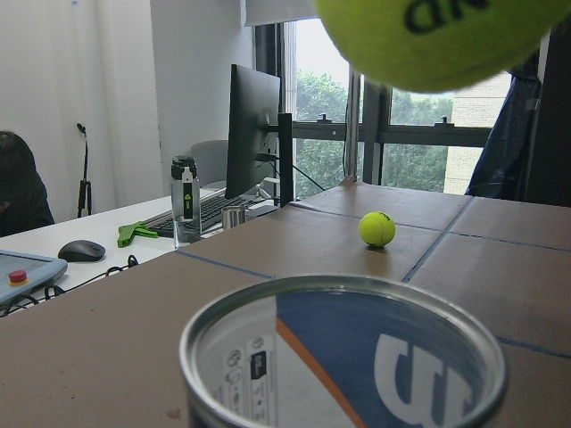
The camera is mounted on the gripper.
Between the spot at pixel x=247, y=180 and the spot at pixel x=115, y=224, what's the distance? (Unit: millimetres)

459

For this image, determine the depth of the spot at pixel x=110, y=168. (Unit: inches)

98.7

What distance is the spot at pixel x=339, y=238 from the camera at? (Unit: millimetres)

838

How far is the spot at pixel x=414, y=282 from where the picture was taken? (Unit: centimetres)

63.4

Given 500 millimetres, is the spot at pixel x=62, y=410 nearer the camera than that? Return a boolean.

True

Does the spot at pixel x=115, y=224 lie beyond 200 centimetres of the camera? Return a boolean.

False

